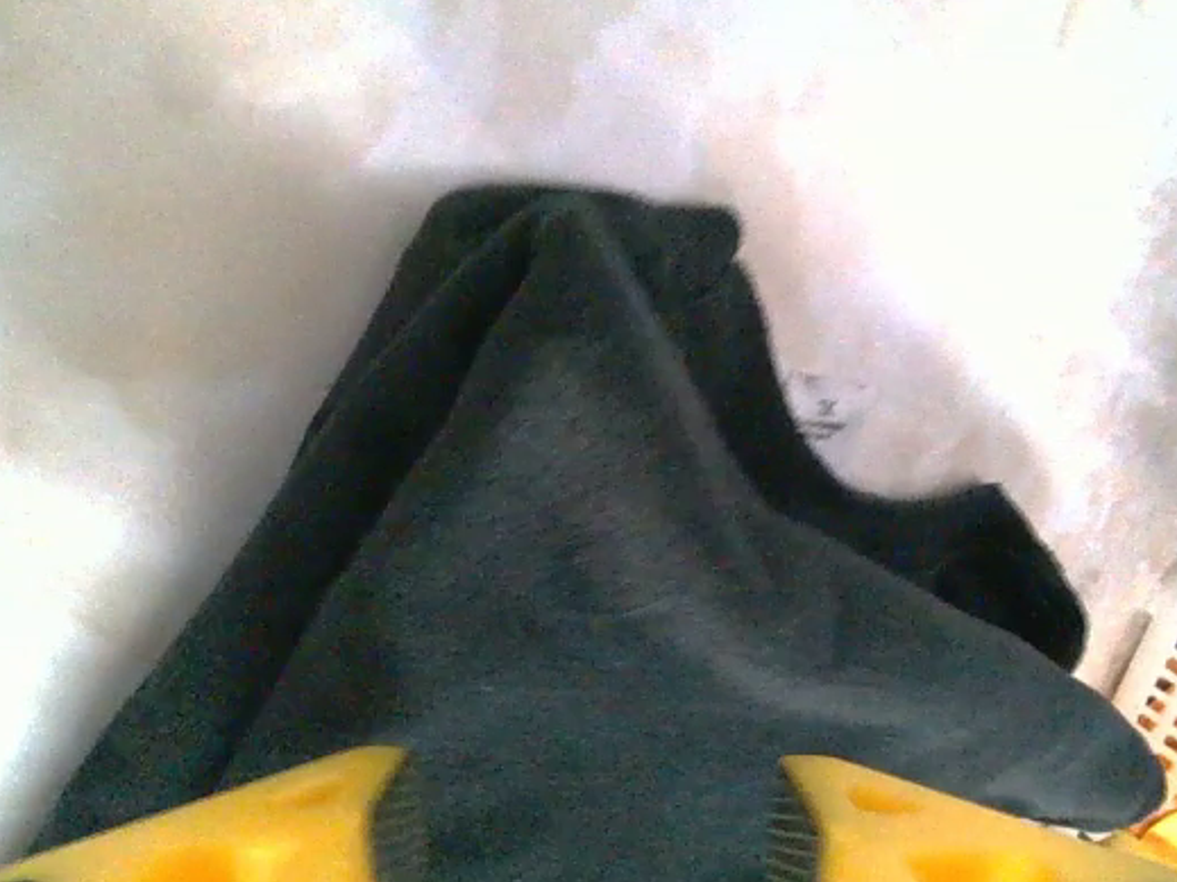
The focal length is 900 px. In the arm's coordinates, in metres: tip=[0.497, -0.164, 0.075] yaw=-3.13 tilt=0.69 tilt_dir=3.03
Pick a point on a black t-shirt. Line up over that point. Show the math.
Black t-shirt: pixel (604, 533)
Where the gripper would land: (431, 632)
Gap right in the image ~ 0.023 m
Gap up in the image ~ 0.009 m
Image right, in the arm's axes = (cos(yaw), sin(yaw)) = (cos(-3.13), sin(-3.13)) = (-1.000, -0.012)
Image up, in the arm's axes = (-sin(yaw), cos(yaw)) = (0.012, -1.000)
Move = gap right * image right + gap up * image up = 0.023 * (-1.000, -0.012) + 0.009 * (0.012, -1.000) = (-0.023, -0.009) m
New position = tip + move = (0.497, -0.164) + (-0.023, -0.009) = (0.474, -0.173) m
Length of the move = sqrt((-0.023)**2 + (-0.009)**2) = 0.025 m
Lined up to begin with (within 0.02 m)? 0.025 >= 0.02, so no
